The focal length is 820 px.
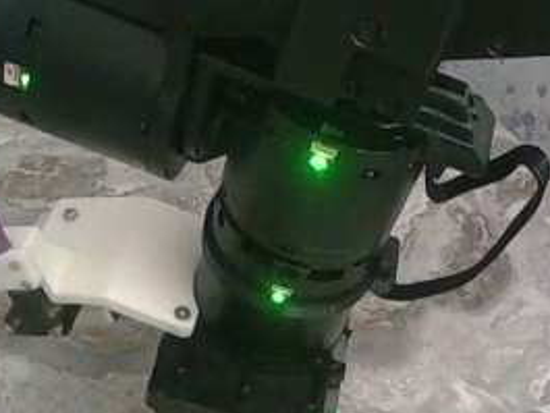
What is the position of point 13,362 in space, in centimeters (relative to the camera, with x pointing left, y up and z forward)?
(11.7, -7.0, 36.7)

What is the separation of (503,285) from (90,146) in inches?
14.50

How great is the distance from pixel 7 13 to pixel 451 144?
0.403 feet

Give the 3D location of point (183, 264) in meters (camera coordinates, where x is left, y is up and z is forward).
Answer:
(0.032, -0.021, 0.291)

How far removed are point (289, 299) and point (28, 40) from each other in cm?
10.7

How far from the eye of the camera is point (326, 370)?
285 millimetres

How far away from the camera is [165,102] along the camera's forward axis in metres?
0.218

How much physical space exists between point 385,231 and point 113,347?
0.637 ft

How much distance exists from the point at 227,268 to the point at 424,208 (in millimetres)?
335

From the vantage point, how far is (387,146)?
0.216 metres

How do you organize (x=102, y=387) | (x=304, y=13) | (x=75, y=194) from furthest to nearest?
(x=75, y=194) → (x=102, y=387) → (x=304, y=13)

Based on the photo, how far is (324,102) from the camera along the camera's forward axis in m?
0.196

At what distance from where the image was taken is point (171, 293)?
0.284 metres

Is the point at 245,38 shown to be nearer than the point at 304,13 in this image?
No

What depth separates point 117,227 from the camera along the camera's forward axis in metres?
0.296

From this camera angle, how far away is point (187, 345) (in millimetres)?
280

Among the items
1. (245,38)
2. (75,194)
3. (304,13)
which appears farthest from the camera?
(75,194)

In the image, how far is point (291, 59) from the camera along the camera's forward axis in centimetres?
19.2

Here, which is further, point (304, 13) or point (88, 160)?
point (88, 160)

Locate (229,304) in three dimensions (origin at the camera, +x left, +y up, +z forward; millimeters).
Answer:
(15, -32, 266)

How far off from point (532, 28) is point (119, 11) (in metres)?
0.104

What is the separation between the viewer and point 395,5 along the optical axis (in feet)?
0.575
